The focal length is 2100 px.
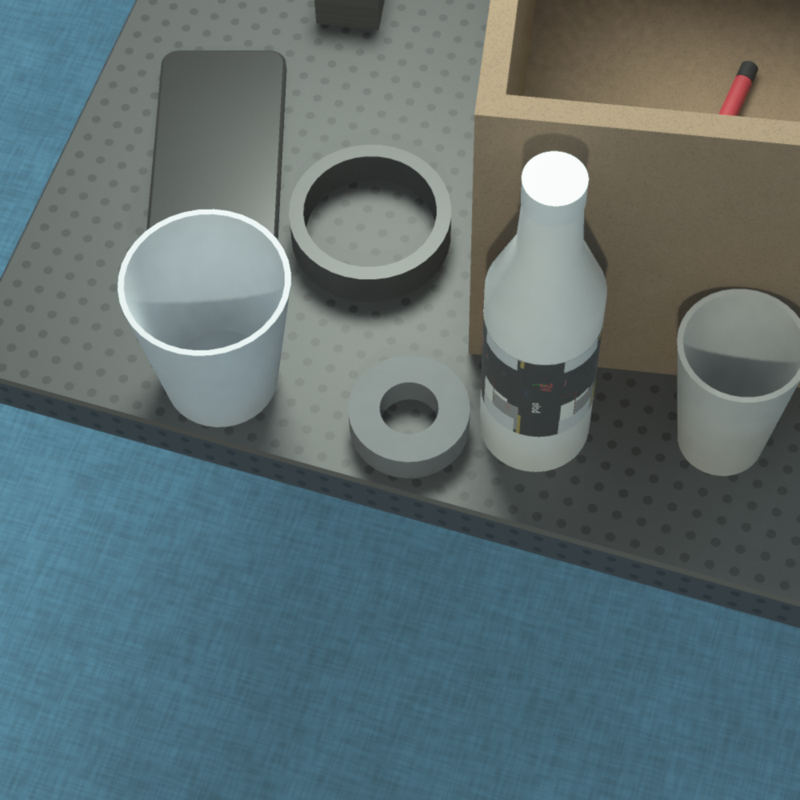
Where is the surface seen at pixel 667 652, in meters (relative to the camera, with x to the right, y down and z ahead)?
(0.249, 0.235, 1.954)

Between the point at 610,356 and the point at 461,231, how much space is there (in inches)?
4.83

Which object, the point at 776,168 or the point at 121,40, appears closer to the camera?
the point at 776,168

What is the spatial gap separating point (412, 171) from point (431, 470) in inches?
7.33

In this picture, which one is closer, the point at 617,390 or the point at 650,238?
the point at 650,238

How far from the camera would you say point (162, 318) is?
1.14m

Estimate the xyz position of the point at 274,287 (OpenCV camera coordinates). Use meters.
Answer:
(-0.066, -0.060, 1.116)

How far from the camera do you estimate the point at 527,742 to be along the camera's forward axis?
75.32 inches

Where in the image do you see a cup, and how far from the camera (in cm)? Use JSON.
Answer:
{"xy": [738, 363], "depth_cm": 112.1}

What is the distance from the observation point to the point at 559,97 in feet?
4.12

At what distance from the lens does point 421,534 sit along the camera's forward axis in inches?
79.39

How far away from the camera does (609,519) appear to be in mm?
1122

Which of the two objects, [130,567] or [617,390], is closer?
[617,390]

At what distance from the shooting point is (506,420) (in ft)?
3.60

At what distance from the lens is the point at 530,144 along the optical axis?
99.6 centimetres

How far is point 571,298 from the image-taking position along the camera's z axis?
1.00 m

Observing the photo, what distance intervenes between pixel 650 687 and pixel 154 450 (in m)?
0.53

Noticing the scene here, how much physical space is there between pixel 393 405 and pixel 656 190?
0.22 metres
